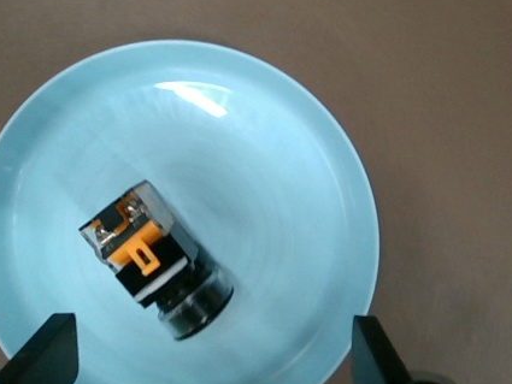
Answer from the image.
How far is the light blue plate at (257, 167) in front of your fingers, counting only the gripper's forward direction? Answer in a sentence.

The fingertips would draw even with the light blue plate after a forward move of 6.5 centimetres.

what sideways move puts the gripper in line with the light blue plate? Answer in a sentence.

The left/right displacement of the light blue plate relative to the tool tip is 1.7 centimetres to the right.

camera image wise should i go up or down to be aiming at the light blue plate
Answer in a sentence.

To line up on the light blue plate, the camera view shows the gripper should go up.

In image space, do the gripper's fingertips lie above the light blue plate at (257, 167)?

No.

